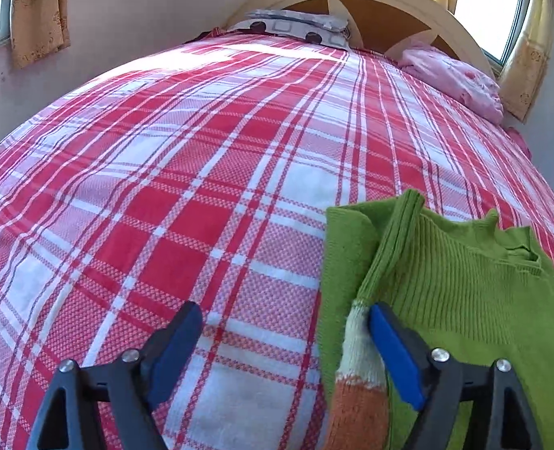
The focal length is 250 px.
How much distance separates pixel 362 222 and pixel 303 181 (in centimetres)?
7.4

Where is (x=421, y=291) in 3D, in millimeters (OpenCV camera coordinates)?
(80, 36, 116)

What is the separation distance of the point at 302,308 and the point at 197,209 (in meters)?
0.095

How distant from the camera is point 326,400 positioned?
9.4cm

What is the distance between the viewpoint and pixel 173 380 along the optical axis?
71mm

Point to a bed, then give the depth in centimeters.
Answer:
(193, 188), 17.5 centimeters

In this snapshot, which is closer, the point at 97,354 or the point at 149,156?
the point at 97,354

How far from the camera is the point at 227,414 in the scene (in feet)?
0.284

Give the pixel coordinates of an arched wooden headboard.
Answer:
(375, 0)

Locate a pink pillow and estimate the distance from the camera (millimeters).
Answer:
[452,79], 763 millimeters

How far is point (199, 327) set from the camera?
10.4 centimetres

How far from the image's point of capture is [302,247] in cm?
15.4

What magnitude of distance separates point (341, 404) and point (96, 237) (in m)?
0.173

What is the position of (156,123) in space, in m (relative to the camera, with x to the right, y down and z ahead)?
(-0.133, -0.114, 0.236)

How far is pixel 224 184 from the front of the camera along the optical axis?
7.14 inches

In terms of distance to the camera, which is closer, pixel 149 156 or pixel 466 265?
pixel 466 265

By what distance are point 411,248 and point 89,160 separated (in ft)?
0.926

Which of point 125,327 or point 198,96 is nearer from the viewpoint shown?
point 125,327

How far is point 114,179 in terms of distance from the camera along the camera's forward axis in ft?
0.570

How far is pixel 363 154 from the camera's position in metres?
0.235

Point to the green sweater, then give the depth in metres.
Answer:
(484, 285), 0.131 metres
